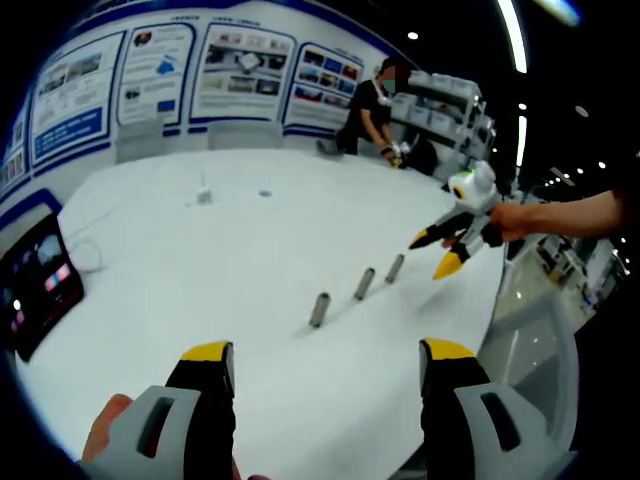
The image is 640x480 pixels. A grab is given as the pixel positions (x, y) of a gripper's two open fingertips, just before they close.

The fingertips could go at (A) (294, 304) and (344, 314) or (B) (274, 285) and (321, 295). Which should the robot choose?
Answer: A

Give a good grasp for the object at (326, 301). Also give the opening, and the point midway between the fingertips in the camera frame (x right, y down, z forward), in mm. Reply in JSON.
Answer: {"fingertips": [[306, 310], [331, 313]], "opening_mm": 31, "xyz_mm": [-5, 81, 248]}

